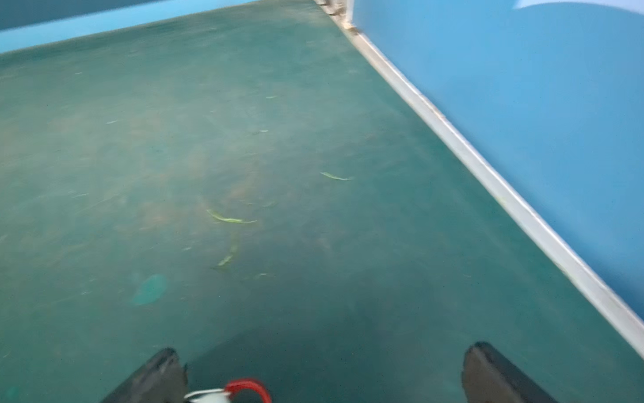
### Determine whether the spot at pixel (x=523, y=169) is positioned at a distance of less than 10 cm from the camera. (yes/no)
no

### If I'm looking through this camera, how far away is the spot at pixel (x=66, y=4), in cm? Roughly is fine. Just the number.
31

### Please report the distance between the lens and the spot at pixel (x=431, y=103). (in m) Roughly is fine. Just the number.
0.30

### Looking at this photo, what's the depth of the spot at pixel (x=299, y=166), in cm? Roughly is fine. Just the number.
24

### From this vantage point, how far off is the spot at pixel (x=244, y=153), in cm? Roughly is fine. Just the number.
24

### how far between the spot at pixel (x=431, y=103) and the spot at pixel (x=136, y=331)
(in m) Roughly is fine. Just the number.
0.30

